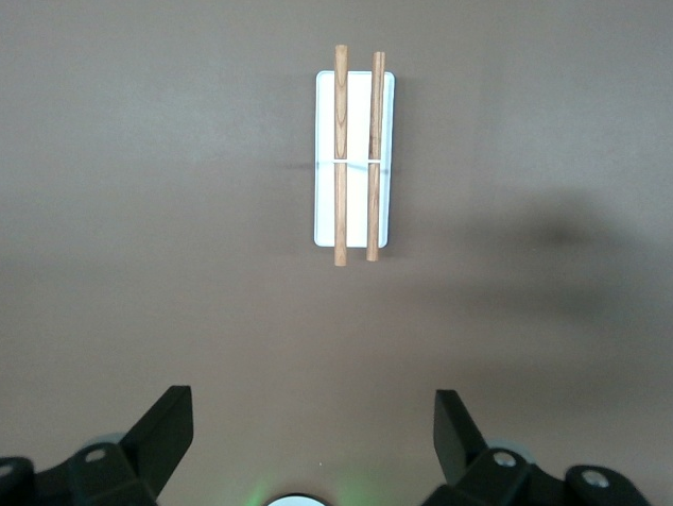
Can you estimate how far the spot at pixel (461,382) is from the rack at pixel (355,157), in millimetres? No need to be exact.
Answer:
distance from the rack at pixel (355,157) to the spot at pixel (461,382) is roughly 384mm
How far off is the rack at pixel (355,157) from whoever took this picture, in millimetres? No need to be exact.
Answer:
The estimated depth of the rack at pixel (355,157) from the camera is 549mm.
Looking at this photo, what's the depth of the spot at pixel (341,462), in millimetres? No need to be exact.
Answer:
In camera coordinates, the spot at pixel (341,462) has a depth of 678mm.
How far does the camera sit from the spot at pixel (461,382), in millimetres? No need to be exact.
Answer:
Relative to the camera, the spot at pixel (461,382) sits at a depth of 644mm.
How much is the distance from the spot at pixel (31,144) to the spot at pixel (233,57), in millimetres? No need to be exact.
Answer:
The distance from the spot at pixel (31,144) to the spot at pixel (233,57) is 319mm.
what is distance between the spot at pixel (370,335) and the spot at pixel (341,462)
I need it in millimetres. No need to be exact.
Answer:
Between the spot at pixel (370,335) and the spot at pixel (341,462), the distance is 231mm.
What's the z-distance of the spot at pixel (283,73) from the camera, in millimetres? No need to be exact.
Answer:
The estimated depth of the spot at pixel (283,73) from the camera is 566mm.
